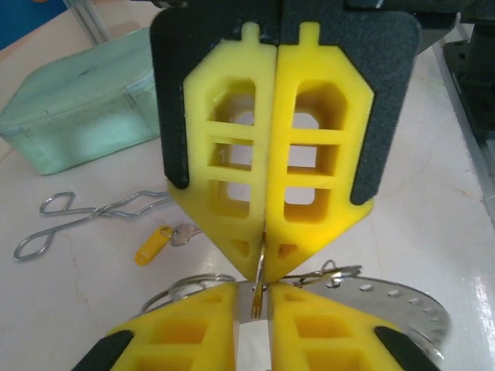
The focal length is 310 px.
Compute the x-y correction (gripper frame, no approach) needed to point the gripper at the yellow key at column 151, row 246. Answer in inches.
left 4.0 in, down 4.7 in

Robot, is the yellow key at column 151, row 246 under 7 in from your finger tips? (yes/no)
no

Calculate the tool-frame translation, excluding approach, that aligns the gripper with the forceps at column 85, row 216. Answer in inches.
left 8.1 in, down 5.0 in

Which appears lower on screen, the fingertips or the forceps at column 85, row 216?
the fingertips

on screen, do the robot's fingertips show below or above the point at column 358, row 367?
above

